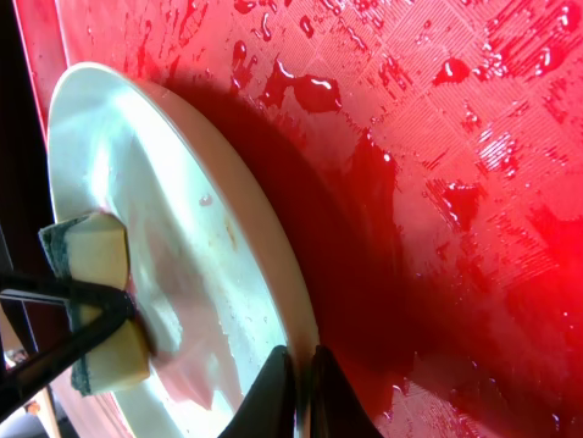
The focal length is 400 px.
Operator: Should the robot shift its gripper right or left to close the space between the gripper and the sponge located at column 84, row 242?
Robot: left
Operator: For moving the sponge located at column 84, row 242 to the white plate located at column 144, row 164, state the direction in the image: up or down.
Robot: up
Operator: Does the white plate located at column 144, row 164 have to be shifted right or left in the frame to come in line with the gripper?
Robot: right
Operator: Does a forward move of 6 cm take the gripper's fingertips past the sponge located at column 84, row 242?
Robot: nope
